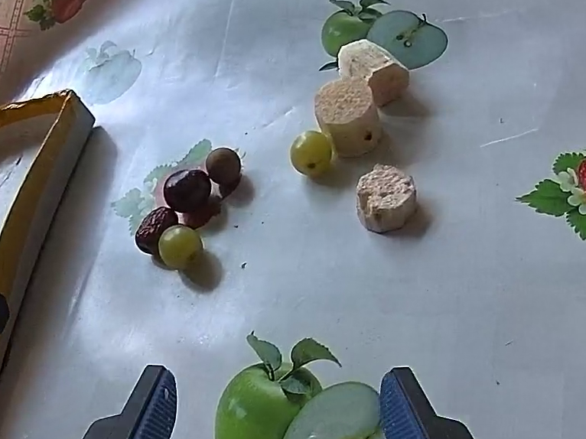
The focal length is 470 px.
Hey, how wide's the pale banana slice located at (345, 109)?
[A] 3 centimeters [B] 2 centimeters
[A] 3 centimeters
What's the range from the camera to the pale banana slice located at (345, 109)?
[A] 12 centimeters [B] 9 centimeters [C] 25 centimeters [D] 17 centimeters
[C] 25 centimeters
